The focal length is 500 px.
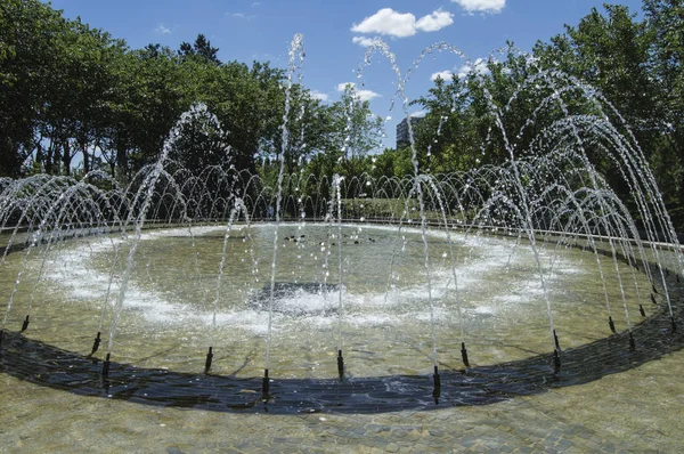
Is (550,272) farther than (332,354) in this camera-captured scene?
Yes

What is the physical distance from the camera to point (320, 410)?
182 inches

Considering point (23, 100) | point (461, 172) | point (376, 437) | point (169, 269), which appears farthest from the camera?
point (461, 172)

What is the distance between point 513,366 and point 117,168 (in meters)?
50.5

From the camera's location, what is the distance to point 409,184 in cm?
6825

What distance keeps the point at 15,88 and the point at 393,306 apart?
28.1 m

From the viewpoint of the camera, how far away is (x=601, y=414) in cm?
442

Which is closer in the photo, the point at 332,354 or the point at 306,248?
the point at 332,354

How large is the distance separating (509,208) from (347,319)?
1144 inches

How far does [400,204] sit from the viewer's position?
48.5 meters

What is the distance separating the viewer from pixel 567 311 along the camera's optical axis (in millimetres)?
8562

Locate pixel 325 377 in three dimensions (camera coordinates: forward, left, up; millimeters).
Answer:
(5516, 183, -1659)

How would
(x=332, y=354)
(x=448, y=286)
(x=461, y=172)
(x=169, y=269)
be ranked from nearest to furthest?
(x=332, y=354) < (x=448, y=286) < (x=169, y=269) < (x=461, y=172)

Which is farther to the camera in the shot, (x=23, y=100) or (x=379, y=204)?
(x=379, y=204)

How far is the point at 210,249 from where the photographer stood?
59.4 ft

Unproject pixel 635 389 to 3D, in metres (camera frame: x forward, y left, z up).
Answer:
(5.00, -2.95, -1.63)

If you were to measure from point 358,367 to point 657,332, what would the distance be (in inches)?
179

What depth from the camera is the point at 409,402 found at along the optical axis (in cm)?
479

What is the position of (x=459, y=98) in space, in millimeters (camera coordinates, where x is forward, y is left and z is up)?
(38281, -9065, 9853)

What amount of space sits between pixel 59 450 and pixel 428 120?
40486 mm

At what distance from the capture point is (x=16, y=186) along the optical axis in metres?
15.8

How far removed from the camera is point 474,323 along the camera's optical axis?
7.79 m

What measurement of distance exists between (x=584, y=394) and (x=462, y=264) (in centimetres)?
983
